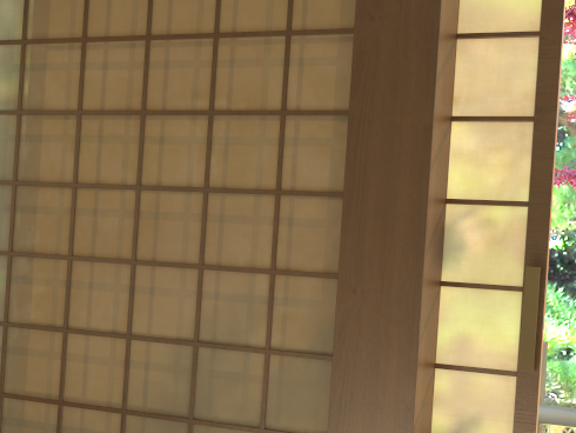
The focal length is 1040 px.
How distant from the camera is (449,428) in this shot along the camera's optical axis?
3125mm

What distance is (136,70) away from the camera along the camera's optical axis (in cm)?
351

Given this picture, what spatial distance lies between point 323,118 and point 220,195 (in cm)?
42

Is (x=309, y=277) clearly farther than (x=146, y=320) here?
No

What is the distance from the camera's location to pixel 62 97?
3.63 meters

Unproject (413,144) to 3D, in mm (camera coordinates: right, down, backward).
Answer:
(360, -207, -3019)

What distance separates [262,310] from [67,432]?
33.5 inches

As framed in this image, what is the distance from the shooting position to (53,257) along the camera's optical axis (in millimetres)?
3593

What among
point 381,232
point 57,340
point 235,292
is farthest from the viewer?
point 57,340

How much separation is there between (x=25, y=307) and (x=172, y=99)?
35.7 inches

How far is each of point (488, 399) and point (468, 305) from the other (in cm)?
29

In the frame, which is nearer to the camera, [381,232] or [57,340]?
[381,232]

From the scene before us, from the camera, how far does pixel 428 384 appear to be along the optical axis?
10.1 ft

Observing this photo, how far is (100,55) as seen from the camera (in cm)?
358

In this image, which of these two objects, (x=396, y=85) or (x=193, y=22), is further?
(x=193, y=22)

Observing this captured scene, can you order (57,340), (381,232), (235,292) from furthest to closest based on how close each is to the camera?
1. (57,340)
2. (235,292)
3. (381,232)

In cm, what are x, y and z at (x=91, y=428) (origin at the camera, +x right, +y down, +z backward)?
(-67, 72, -350)

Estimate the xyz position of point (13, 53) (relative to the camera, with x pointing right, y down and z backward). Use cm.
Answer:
(-98, -58, -372)

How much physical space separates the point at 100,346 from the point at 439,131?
53.1 inches

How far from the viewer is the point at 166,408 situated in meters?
3.39

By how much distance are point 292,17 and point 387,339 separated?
41.6 inches

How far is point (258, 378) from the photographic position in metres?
3.26

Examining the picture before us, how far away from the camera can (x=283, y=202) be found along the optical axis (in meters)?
3.27
